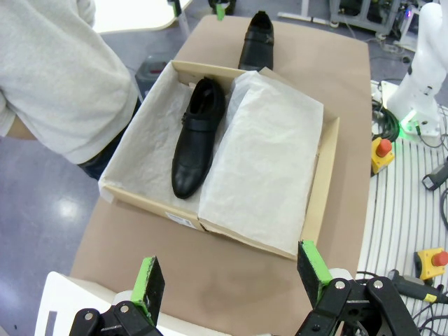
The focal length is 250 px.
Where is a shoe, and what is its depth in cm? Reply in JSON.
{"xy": [193, 153], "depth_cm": 48.7}
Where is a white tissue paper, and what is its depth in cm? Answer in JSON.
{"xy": [254, 195], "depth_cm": 41.8}
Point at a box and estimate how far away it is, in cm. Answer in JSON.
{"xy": [190, 73], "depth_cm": 53.9}
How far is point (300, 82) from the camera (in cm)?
62.4
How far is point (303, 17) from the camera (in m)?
2.034
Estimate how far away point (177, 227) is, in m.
0.505
